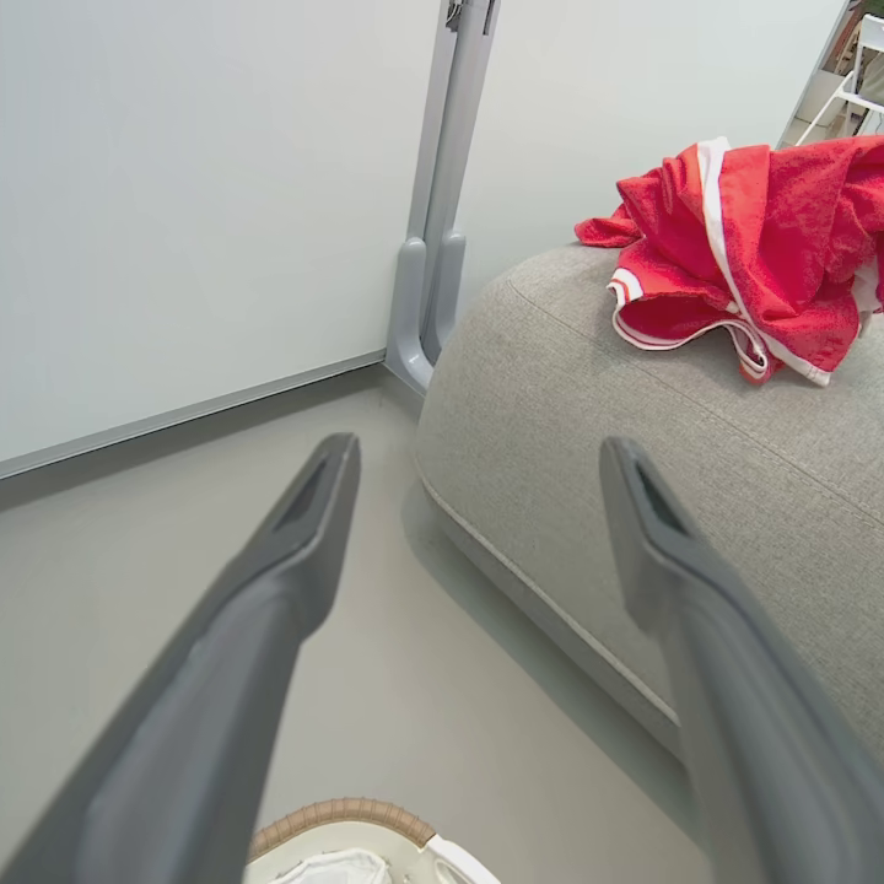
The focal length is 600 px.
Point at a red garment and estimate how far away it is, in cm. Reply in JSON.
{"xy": [759, 231], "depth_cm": 36.5}
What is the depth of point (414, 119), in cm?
64.2
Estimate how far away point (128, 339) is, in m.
0.56
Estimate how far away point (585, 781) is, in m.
0.50
